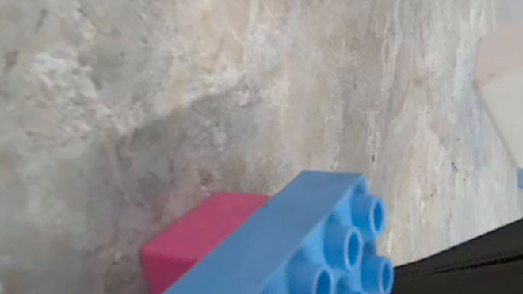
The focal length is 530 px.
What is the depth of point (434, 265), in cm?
19.1
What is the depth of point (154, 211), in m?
0.125
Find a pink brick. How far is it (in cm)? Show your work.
Position in the image: (217, 216)
Endpoints: (145, 276), (240, 193)
Size in the image = √((240 - 145)² + (276 - 193)²) = 126 px
Actual size ≈ 3.1 cm
Distance = focal length · actual size / size in the image = 530 · 3.1 / 126 = 13.0 cm
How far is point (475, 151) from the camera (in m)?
0.398
